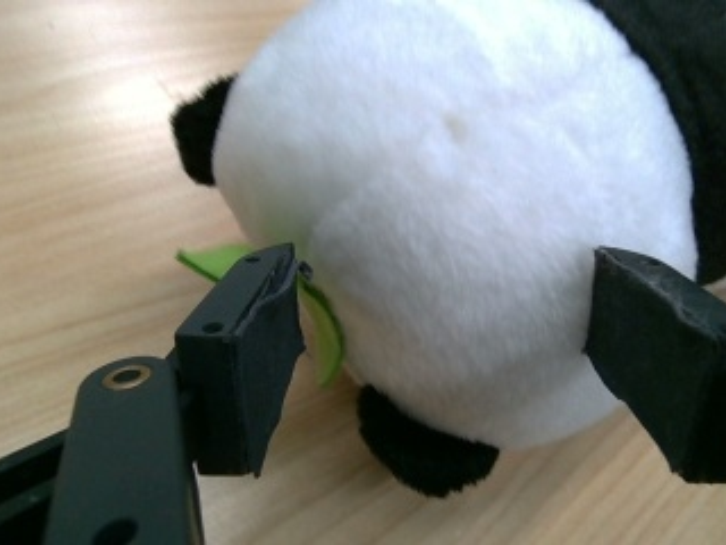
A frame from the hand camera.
the point at (53, 62) range from camera - 10 in.
the point at (302, 141) range from camera - 5 in.
the point at (334, 76) range from camera - 5 in.
the point at (668, 160) range from camera - 5 in.
the point at (302, 37) range from camera - 5 in.
the point at (171, 307) range from camera - 7 in.
measured depth of the point at (448, 262) - 4 in.
